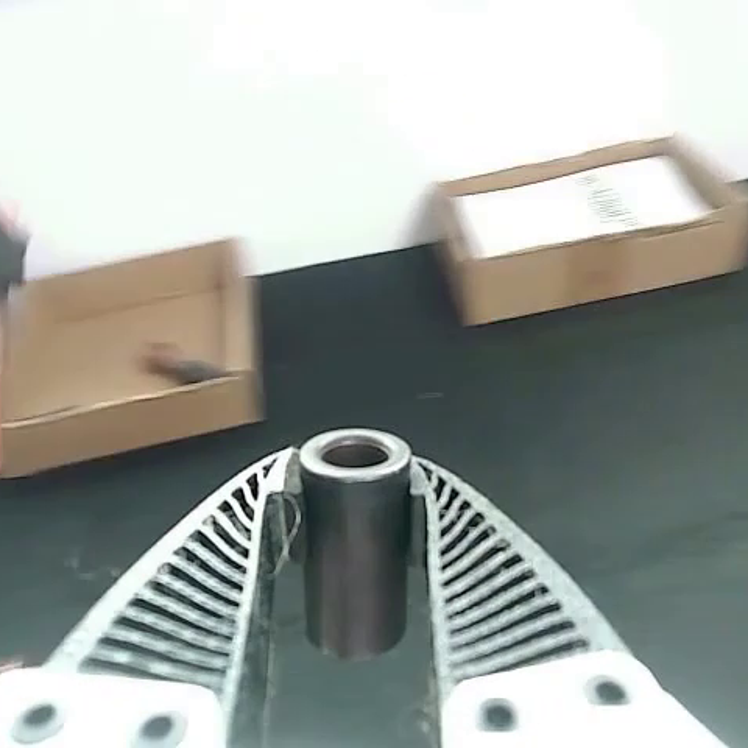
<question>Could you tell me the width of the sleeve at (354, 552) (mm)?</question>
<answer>roughly 19 mm</answer>
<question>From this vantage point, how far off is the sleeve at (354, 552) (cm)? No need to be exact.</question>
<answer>roughly 12 cm</answer>
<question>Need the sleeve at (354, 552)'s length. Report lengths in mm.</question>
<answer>roughly 43 mm</answer>
